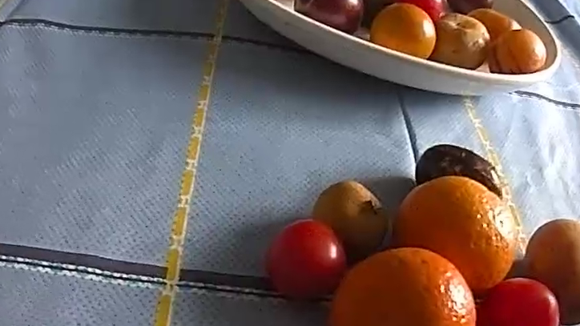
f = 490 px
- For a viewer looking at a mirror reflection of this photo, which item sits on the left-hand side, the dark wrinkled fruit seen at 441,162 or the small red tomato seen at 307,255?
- The dark wrinkled fruit.
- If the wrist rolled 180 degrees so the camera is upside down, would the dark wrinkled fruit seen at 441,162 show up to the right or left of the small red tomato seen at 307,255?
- Left.
